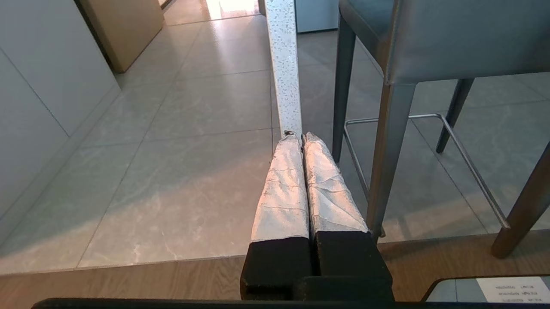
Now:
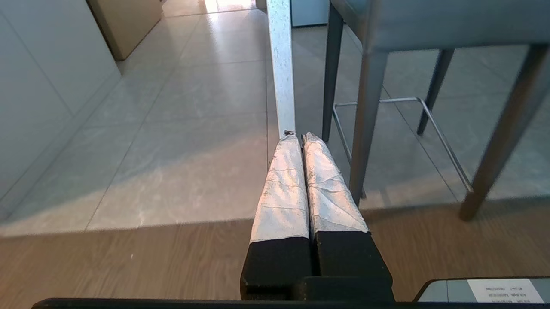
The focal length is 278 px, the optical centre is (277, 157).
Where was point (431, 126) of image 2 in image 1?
[453, 144]
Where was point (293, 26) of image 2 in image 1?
[298, 32]
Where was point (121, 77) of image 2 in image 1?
[121, 92]
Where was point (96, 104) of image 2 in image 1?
[93, 121]
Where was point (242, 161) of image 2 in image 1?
[246, 185]
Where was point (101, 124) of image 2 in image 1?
[98, 144]
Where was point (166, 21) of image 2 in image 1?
[168, 30]
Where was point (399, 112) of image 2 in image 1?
[415, 127]
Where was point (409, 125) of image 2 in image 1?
[427, 142]
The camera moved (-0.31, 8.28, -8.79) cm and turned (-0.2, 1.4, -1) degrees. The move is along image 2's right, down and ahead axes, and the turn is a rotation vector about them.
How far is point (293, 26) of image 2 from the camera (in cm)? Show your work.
In image 1: (298, 32)
Lens distortion: small
With the camera's turn undone = (298, 32) rotated by (0.2, -1.4, 1) degrees = (293, 31)
Shift in y = 31 - 26 = 5 px, too small to triangulate
Depth ≈ 219.8 cm
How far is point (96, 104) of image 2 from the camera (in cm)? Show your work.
In image 1: (93, 121)
Lens distortion: small
With the camera's turn undone = (93, 121) rotated by (0.2, -1.4, 1) degrees = (84, 116)
Shift in x = 84 - 96 = -12 px
Pixels from centre = 84 - 277 = -193 px
Depth = (focal length × move right - pixels from centre × move ahead) / shift = (278 × (-0.31) - (-193) × (-8.79)) / (-12) = (-86.18 - 1696.47) / (-12) = -1782.65 / (-12) = 148.6 cm
